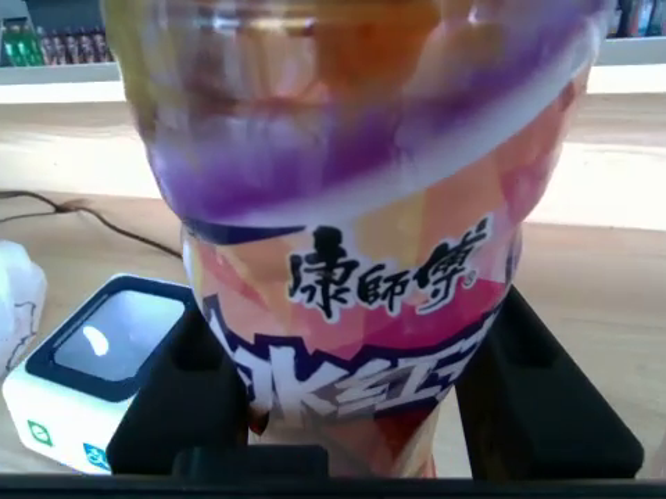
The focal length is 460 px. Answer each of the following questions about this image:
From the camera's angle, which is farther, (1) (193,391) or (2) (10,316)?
(2) (10,316)

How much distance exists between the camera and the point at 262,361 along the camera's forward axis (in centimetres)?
7.5

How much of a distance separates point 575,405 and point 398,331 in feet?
0.107

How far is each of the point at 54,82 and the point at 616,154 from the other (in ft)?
1.886

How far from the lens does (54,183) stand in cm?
67.2

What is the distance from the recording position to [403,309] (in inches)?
2.68

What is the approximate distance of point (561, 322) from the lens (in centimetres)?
36.6

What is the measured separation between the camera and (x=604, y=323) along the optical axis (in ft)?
1.190

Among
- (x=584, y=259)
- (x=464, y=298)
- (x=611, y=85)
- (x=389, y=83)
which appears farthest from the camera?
(x=584, y=259)

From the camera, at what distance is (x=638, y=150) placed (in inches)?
17.17

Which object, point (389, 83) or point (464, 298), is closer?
point (389, 83)

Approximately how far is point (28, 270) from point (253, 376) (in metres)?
0.425

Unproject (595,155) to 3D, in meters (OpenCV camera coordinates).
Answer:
(0.253, -0.090, 0.447)

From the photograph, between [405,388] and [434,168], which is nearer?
[434,168]

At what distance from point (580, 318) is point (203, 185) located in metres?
0.382

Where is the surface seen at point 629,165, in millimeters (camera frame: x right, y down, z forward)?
(283, -80, 445)

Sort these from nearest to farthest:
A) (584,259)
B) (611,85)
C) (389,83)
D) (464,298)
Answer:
(389,83)
(464,298)
(611,85)
(584,259)

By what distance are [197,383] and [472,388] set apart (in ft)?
0.179

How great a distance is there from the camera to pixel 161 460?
0.218 ft

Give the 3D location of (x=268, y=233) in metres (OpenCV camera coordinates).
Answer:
(-0.009, -0.002, 0.060)

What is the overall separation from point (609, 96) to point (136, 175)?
0.564 meters

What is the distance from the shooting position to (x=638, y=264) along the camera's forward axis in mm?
425

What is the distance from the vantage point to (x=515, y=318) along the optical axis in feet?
0.311
